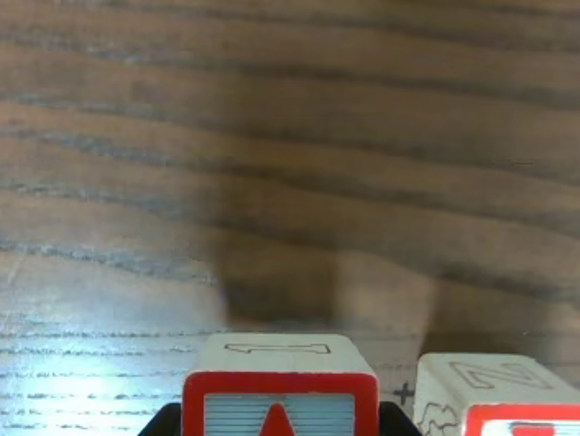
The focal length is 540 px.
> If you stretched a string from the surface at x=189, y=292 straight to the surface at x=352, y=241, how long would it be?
0.042 m
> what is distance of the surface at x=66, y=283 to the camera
0.128 m
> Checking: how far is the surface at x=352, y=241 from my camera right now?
0.134 m
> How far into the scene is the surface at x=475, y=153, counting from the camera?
0.135 m
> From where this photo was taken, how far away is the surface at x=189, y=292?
0.131 m
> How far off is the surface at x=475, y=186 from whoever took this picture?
0.135 m
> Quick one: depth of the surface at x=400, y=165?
0.133 m
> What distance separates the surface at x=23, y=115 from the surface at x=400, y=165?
0.091 m
